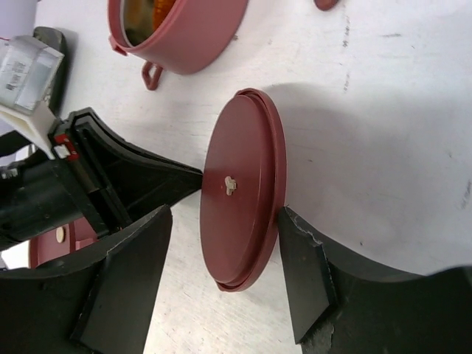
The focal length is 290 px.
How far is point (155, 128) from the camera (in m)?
0.35
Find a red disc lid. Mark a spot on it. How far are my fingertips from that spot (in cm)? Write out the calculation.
Where the fingertips would meet: at (223, 213), depth ≈ 14.9 cm
Red disc lid: at (245, 173), depth ≈ 17.8 cm
Ahead = object depth - fingertip depth = 17.8 - 14.9 = 2.9 cm
Right of the fingertips ≈ 1.2 cm
Down from the fingertips ≈ -2.1 cm
Straight-line distance = √(ahead² + right² + down²) = √(2.9² + 1.2² + (-2.1)²) = 3.8 cm
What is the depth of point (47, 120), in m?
0.21
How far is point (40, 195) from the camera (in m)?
0.21
